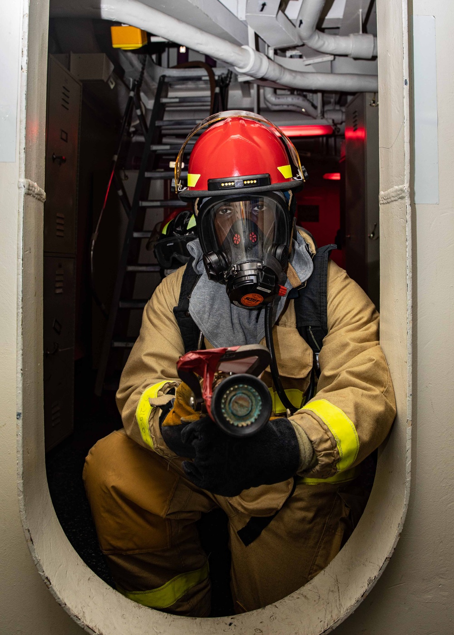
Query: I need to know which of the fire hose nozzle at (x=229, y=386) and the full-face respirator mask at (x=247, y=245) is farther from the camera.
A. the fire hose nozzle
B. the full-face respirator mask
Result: B. the full-face respirator mask
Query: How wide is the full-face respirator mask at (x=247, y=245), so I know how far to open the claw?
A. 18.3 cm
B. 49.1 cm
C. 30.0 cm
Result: A. 18.3 cm
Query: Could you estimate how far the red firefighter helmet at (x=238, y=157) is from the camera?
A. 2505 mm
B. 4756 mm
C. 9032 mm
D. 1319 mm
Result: D. 1319 mm
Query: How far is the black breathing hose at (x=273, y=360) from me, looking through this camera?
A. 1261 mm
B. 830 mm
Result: A. 1261 mm
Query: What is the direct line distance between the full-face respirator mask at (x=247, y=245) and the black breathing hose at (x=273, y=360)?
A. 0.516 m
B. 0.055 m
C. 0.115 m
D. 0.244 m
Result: D. 0.244 m
